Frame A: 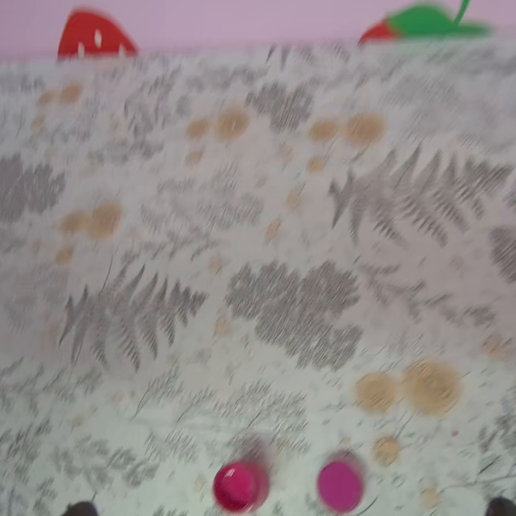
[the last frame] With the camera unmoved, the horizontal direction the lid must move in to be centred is left.
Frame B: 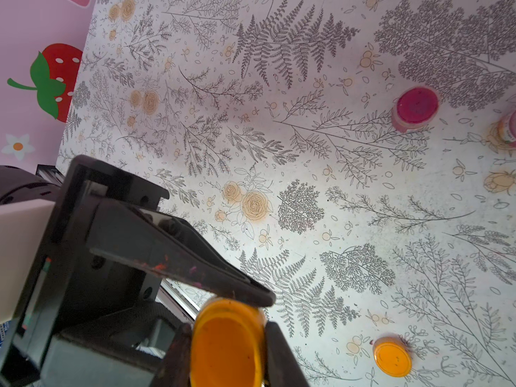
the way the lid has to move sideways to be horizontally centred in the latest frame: left.
